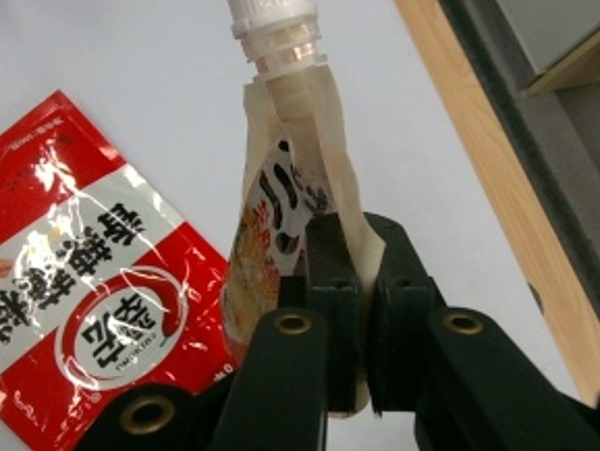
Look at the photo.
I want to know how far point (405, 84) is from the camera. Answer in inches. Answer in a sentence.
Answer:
In this image, the depth of point (405, 84) is roughly 17.5 in.
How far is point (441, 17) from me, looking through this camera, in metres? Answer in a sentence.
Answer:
From the lens, point (441, 17) is about 0.528 m away.
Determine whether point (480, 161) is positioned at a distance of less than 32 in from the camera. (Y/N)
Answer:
Y
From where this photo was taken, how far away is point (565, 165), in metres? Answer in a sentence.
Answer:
The distance between the lens and point (565, 165) is 1.400 m.
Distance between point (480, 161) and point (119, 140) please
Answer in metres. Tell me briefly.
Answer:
Straight-line distance, point (480, 161) to point (119, 140): 0.351 m.
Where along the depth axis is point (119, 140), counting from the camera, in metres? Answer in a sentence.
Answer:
Point (119, 140) appears at a camera distance of 0.332 m.
